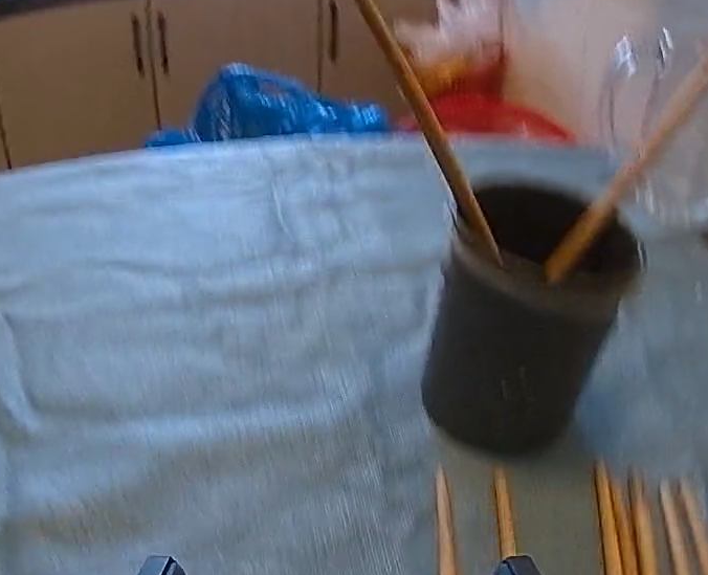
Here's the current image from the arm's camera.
what depth is the point at [141, 522] at -> 23.4 centimetres
distance camera the point at [578, 81] -> 99.2 centimetres
Estimate depth: the point at [549, 150]. -> 58.4 centimetres
i need the depth for the point at [228, 520] -> 23.8 centimetres
Is the point at [125, 98] nearer the camera than the point at [621, 379], or is it the reverse? -> The point at [621, 379]
How far off is the point at [245, 288] from whoever took this picture? -> 36.8 centimetres
The point at [125, 98] is how far from the point at [621, 379]? -> 127.5 centimetres
How far apart, point to point, are the point at [578, 81] and the point at [245, 288]? -> 83.6 centimetres
